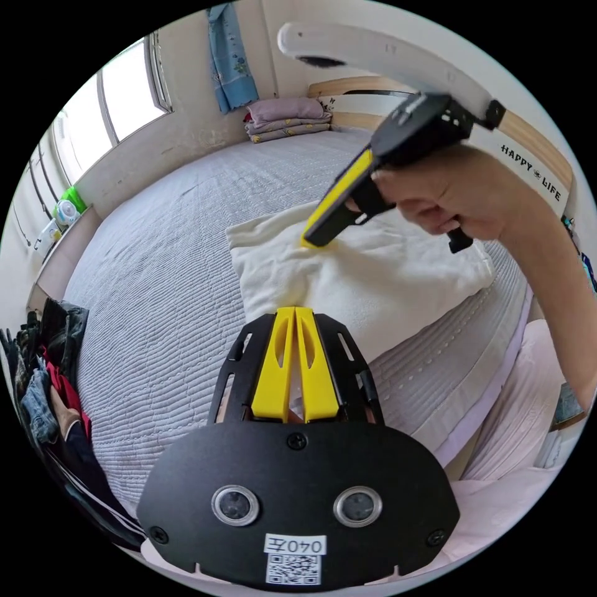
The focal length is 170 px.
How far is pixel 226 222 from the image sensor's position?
36.7cm

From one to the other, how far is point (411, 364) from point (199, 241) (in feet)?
1.47

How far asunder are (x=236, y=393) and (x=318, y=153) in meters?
0.92

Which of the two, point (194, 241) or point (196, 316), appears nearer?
point (196, 316)

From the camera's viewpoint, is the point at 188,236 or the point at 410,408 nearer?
the point at 410,408

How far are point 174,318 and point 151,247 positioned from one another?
30.8 centimetres

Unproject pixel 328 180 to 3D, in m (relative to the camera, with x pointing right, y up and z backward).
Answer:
(0.084, 0.371, -0.442)

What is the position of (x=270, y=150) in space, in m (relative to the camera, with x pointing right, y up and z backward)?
(-0.169, 0.856, -0.743)

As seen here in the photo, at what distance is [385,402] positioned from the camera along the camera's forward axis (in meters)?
0.16

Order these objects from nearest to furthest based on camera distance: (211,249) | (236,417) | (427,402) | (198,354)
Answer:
1. (236,417)
2. (427,402)
3. (198,354)
4. (211,249)

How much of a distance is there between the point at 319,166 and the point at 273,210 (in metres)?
0.33

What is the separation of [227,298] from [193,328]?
0.225ft

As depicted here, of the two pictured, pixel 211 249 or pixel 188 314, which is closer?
pixel 188 314

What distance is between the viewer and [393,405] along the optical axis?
15.5 cm

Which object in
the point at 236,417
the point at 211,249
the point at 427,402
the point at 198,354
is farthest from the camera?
the point at 211,249

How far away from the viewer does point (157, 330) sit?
9.02 inches

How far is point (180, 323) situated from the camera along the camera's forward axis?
0.762 feet

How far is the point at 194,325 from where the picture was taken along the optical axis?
22.7cm

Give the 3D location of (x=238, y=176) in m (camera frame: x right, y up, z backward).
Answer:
(-0.243, 0.500, -0.551)

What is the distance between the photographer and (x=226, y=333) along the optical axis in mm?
215

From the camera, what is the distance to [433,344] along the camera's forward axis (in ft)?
0.60

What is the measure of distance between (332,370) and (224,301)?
21.4cm

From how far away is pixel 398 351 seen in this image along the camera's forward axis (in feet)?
0.61
